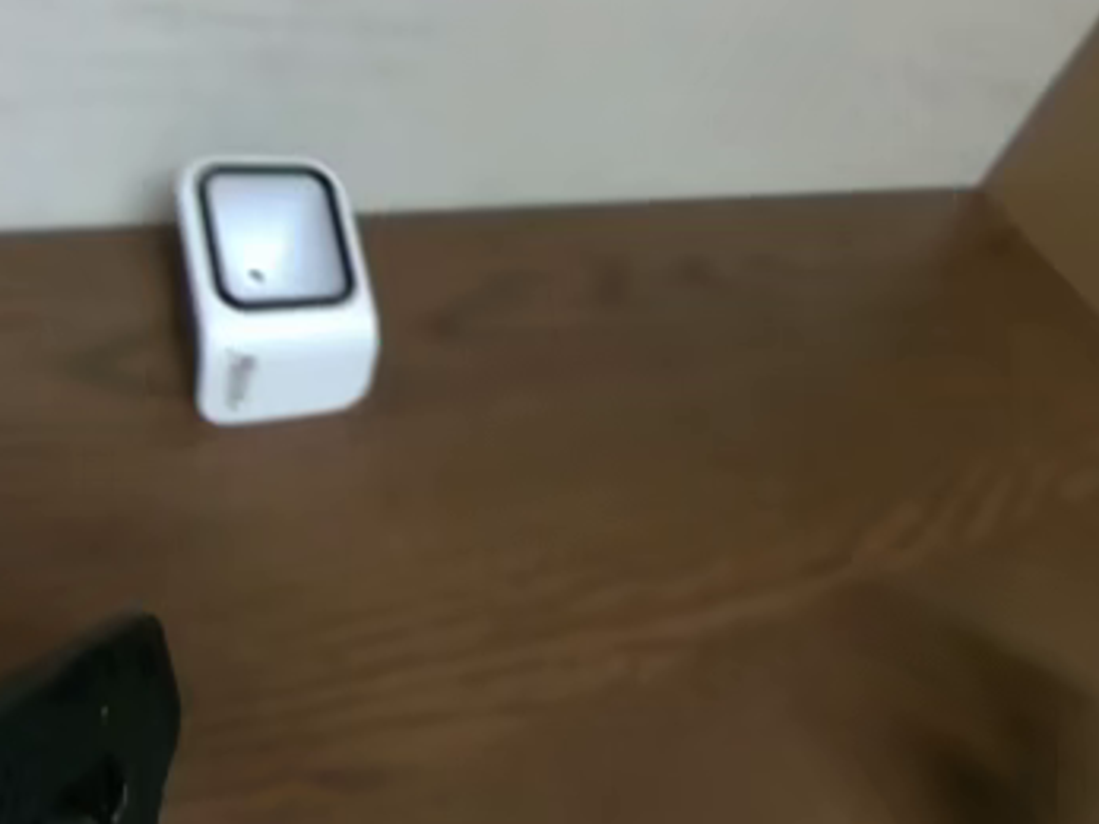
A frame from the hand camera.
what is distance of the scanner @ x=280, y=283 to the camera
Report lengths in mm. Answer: 516 millimeters.
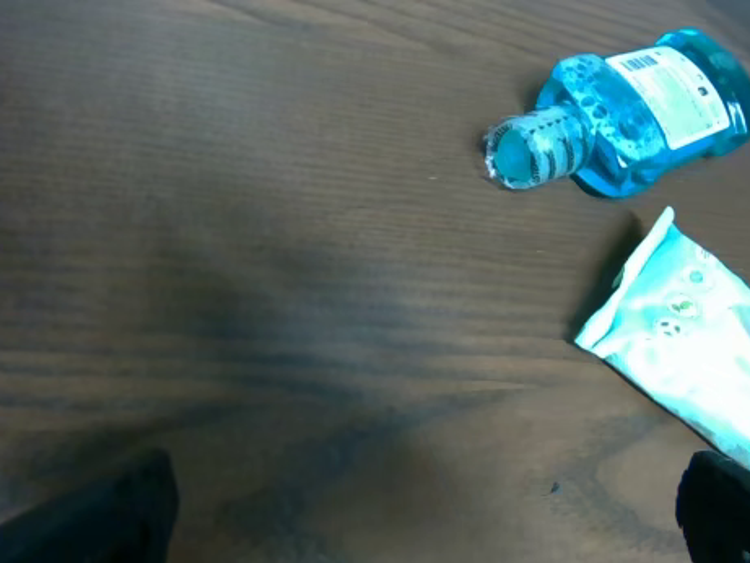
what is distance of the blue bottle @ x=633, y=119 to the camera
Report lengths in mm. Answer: 243 millimeters.
